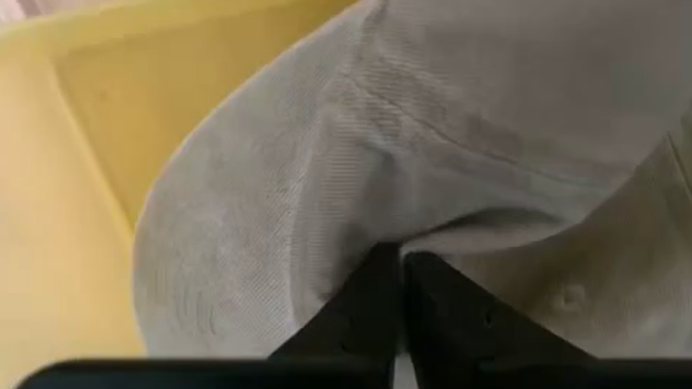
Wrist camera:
- d_depth(the surface at (591, 292), the tan hat seen at (546, 95)): 23 millimeters
- depth at the surface at (428, 381): 84 millimeters
- camera range to the surface at (5, 251): 207 millimeters
